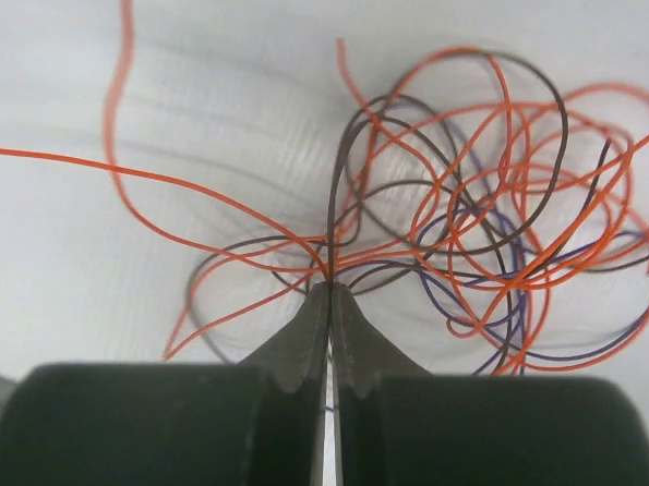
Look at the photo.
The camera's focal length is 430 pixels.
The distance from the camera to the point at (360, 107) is 0.18 m.
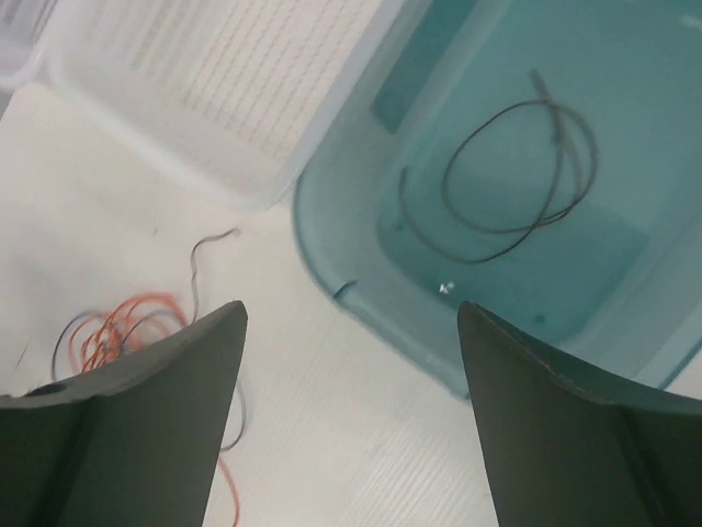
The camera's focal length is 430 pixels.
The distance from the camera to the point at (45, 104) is 0.51 m.
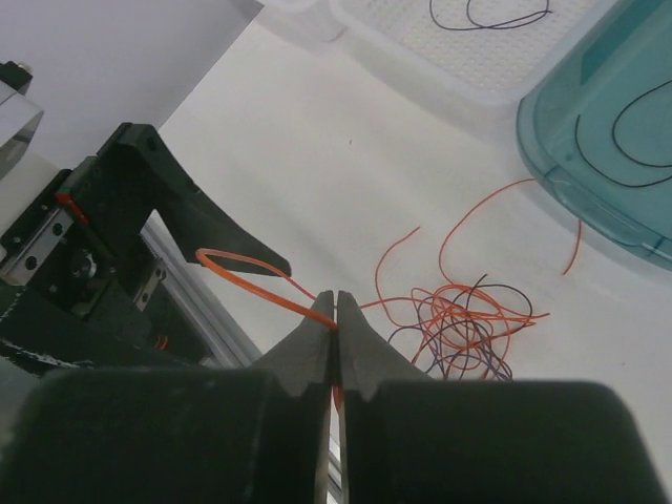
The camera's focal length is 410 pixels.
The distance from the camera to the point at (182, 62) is 0.68 m.
